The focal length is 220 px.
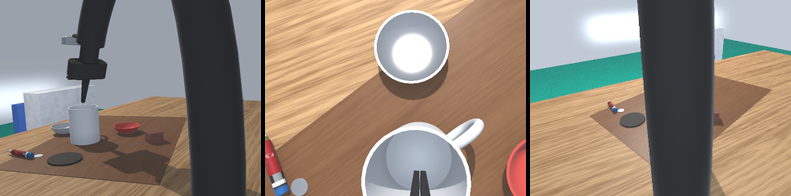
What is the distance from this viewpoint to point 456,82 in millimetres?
280

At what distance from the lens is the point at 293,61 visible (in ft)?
1.027

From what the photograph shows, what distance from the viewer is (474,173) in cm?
26.9

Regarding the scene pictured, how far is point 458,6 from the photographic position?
288mm

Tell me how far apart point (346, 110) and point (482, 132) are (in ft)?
0.586

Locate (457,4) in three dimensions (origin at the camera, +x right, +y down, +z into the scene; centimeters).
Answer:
(8.4, -12.6, 28.9)

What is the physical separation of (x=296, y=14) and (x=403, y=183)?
27.1 centimetres

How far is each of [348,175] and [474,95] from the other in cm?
19.2

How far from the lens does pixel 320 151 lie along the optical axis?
297mm

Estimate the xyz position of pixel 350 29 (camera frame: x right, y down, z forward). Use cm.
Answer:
(-6.1, -9.4, 30.6)

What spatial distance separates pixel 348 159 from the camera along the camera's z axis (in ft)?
0.957

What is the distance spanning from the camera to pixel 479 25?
0.924ft

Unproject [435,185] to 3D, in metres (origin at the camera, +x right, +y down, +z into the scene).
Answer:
(0.050, 0.108, 0.271)

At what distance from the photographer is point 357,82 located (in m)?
0.299

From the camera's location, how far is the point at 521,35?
27.4 centimetres
